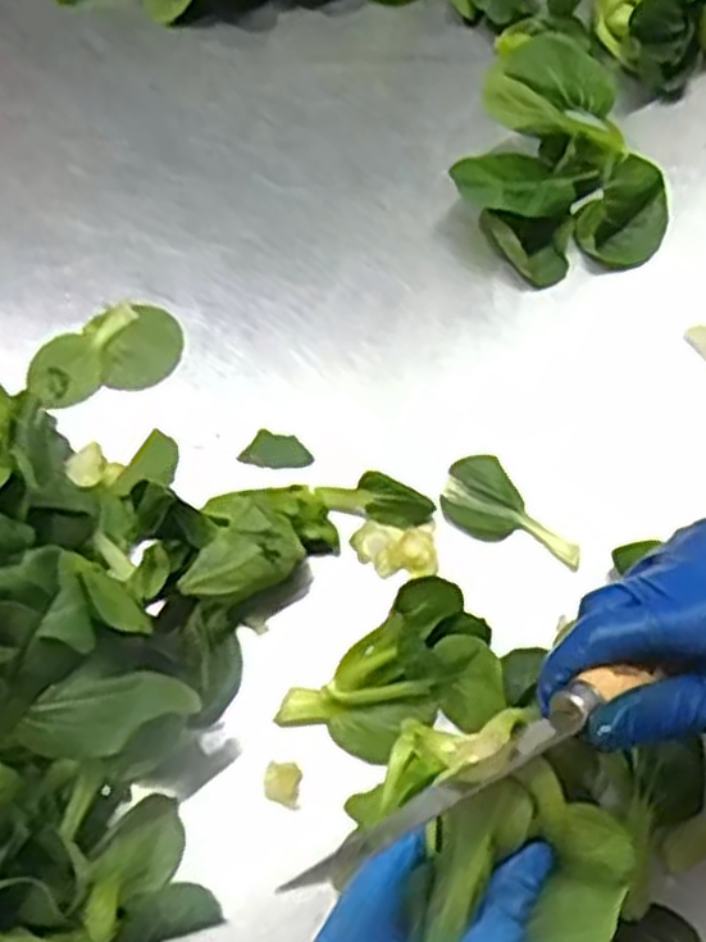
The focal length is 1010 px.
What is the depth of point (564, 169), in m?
0.524
